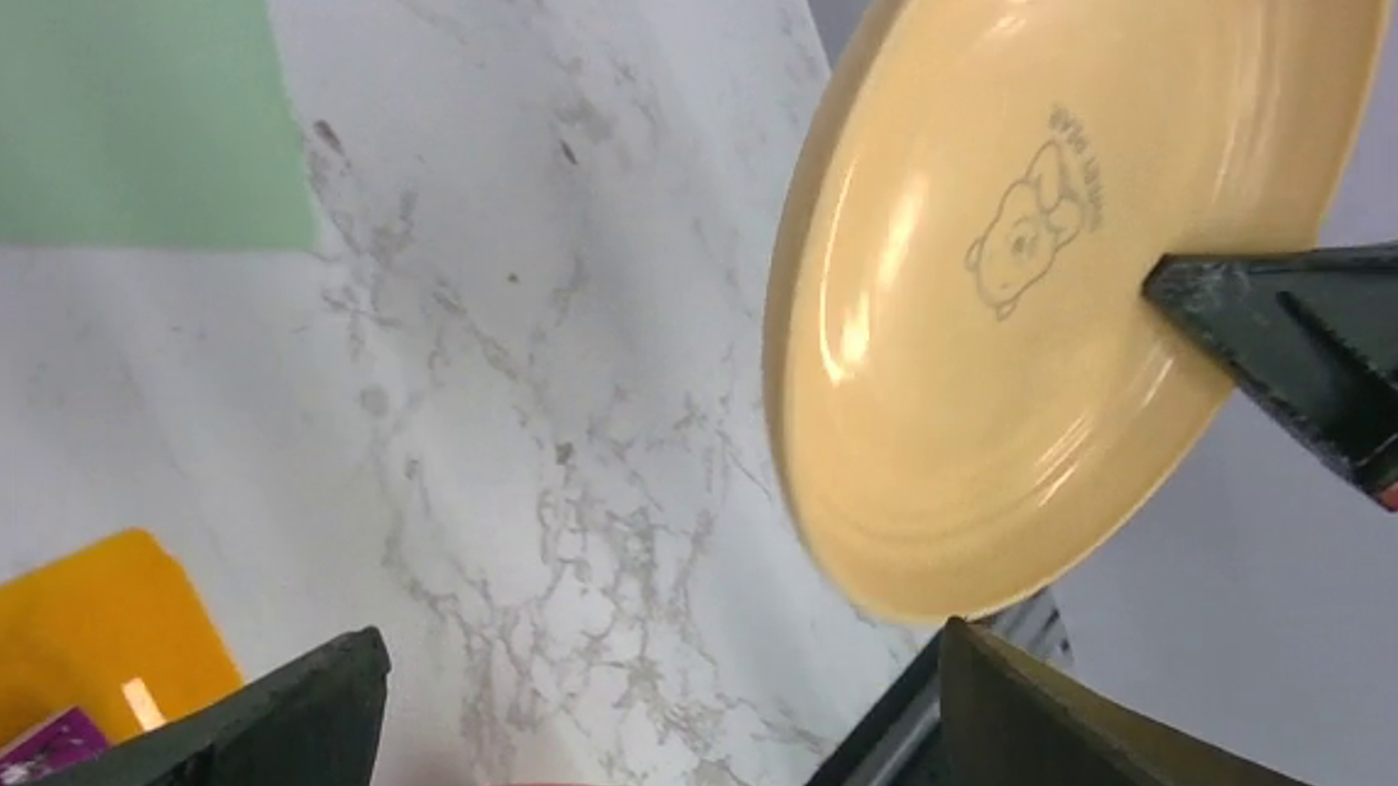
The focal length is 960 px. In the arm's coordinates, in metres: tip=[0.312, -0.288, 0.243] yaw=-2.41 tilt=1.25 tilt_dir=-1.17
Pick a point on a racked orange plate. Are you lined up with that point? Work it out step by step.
Racked orange plate: pixel (1054, 111)
Spot straight below the gripper: (178, 710)
Gap right in the picture ≈ 0.096 m
Gap up in the picture ≈ 0.130 m
Picture right, in the arm's axes = (cos(yaw), sin(yaw)) = (cos(-2.41), sin(-2.41)) = (-0.744, -0.668)
Picture up, in the arm's axes = (-sin(yaw), cos(yaw)) = (0.668, -0.744)
Move = gap right × picture right + gap up × picture up = 0.096 × (-0.744, -0.668) + 0.130 × (0.668, -0.744) = (0.015, -0.161) m
Goal = tip + move = (0.312, -0.288) + (0.015, -0.161) = (0.327, -0.449) m
Length of the move = √(0.015² + (-0.161)²) = 0.162 m
Lined up (within 0.02 m)? 0.162 ≥ 0.02, so no
